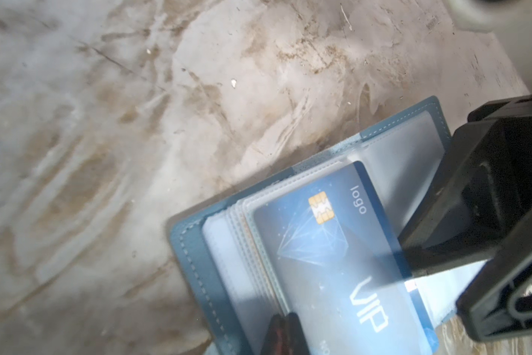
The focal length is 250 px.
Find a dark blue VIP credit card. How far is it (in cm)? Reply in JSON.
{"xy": [330, 243], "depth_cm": 10.4}
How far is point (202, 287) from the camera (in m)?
0.092
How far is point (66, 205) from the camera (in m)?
0.081
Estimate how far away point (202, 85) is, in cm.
11.3
